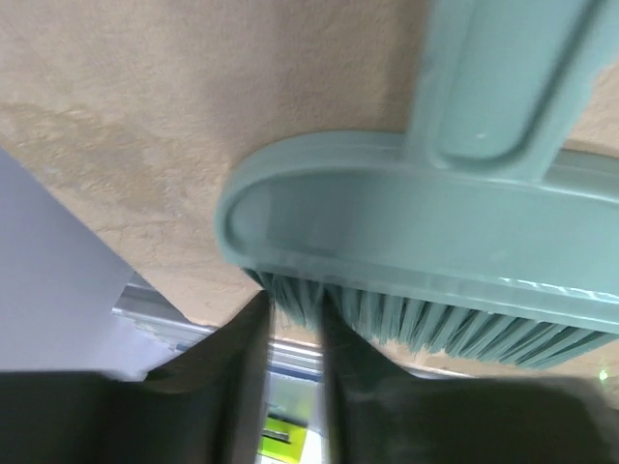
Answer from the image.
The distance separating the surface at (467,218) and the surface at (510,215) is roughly 0.9cm.
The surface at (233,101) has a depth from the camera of 7.4cm.
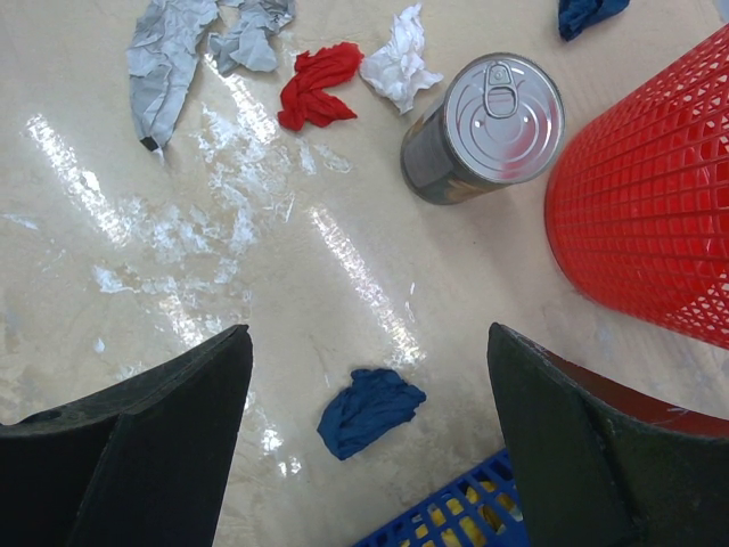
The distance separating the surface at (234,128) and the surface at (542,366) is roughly 30.0cm.
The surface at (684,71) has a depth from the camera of 24.1cm.
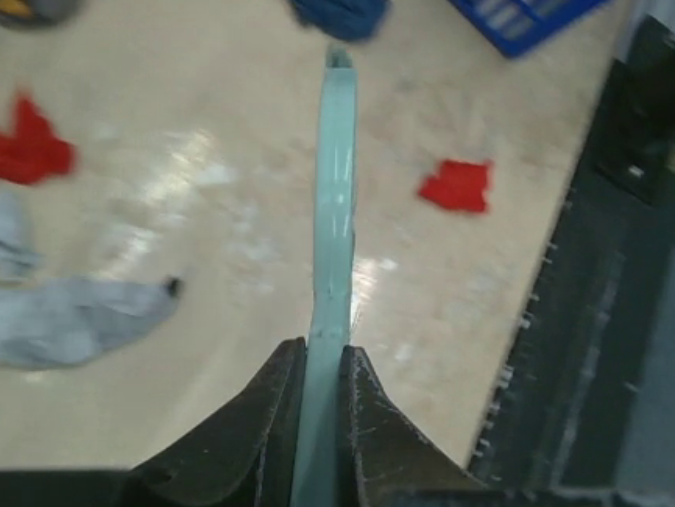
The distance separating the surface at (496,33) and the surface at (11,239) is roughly 39.3cm.
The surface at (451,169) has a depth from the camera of 46.2cm.
